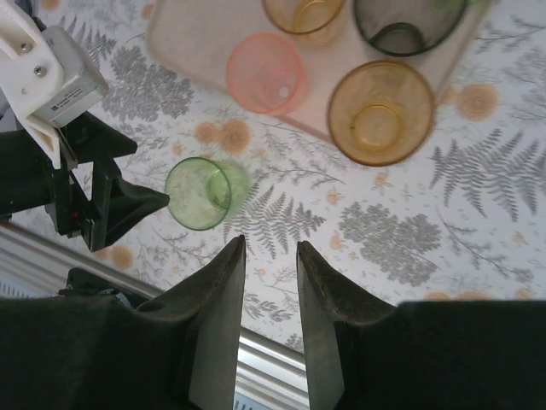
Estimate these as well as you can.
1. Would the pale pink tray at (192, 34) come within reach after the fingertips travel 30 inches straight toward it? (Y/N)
Y
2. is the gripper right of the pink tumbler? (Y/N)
Y
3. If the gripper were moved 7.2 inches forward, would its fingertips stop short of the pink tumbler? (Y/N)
Y
